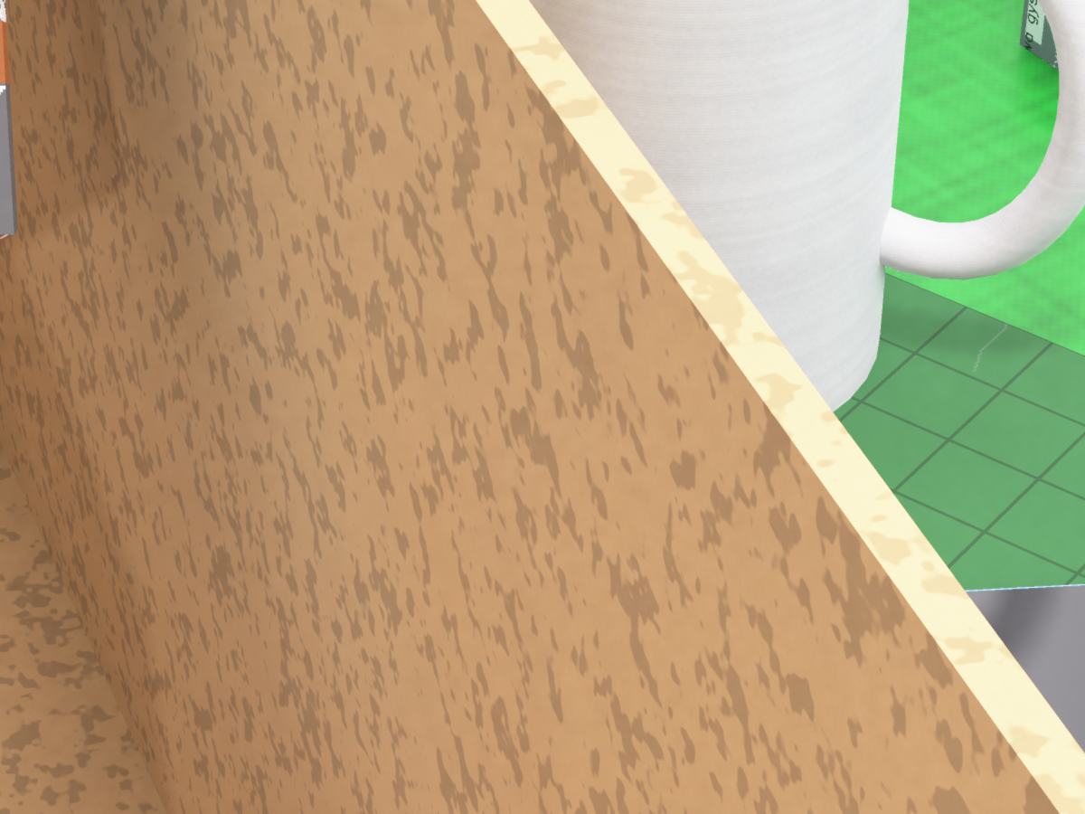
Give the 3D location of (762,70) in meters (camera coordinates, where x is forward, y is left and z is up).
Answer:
(0.604, -0.035, 0.054)

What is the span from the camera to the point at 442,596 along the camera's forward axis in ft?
1.309

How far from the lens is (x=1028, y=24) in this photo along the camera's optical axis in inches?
29.62

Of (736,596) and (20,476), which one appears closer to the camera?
(736,596)

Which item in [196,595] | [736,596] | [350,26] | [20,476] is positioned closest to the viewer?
[736,596]

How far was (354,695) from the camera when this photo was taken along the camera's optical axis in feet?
1.459

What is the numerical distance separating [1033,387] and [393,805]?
0.255 m

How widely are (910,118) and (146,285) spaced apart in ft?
0.870

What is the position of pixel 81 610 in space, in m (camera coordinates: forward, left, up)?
(0.604, 0.074, -0.033)

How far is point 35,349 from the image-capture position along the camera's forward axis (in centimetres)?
59.3

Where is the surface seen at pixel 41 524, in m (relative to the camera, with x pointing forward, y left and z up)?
(0.622, 0.083, -0.019)

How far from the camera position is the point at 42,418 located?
60.0 cm

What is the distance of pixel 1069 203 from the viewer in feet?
2.092

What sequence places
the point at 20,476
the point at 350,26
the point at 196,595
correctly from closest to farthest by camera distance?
the point at 350,26 → the point at 196,595 → the point at 20,476

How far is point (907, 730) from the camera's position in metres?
0.284

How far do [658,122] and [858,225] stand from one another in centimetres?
4.9

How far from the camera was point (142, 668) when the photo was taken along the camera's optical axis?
1.856 ft

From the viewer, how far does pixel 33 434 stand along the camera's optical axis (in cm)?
61.1

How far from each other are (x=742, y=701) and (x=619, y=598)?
0.028m

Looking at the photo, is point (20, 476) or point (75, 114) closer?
point (75, 114)

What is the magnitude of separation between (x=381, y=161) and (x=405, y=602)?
0.178 ft

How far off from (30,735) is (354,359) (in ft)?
0.628

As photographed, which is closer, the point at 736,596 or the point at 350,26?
the point at 736,596
